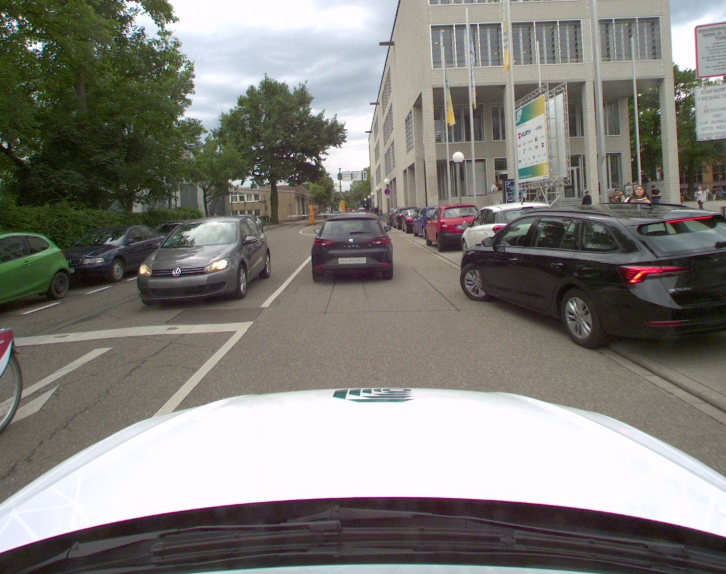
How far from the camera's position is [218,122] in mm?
60143

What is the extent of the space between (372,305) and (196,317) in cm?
258

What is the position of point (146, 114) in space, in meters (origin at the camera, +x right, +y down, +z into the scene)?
(-10.36, -8.06, 21.76)

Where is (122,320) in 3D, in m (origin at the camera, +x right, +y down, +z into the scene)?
(-3.39, 0.45, 6.87)

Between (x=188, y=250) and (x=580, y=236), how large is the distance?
6.10 m

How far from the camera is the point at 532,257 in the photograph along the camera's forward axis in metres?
5.87

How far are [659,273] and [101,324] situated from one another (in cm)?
685

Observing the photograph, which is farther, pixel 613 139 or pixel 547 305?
pixel 613 139

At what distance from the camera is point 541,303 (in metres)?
5.91

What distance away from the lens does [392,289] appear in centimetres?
894

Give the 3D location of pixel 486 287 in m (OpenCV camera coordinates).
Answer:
(1.87, -0.01, 7.30)

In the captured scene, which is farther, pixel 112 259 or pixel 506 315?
pixel 112 259

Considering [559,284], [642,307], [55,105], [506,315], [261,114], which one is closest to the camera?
[642,307]

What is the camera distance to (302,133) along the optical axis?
172ft

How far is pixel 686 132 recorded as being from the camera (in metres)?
59.3

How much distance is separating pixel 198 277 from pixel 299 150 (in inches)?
2222

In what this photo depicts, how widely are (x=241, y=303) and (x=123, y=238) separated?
698 cm

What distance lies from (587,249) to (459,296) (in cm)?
315

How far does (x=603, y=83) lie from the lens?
373 inches

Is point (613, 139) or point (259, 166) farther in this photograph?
point (259, 166)

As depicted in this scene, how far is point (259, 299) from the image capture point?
8.06m

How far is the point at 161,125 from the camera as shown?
23.7 meters

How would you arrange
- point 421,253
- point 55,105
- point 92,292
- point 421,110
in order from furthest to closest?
point 421,110, point 55,105, point 421,253, point 92,292
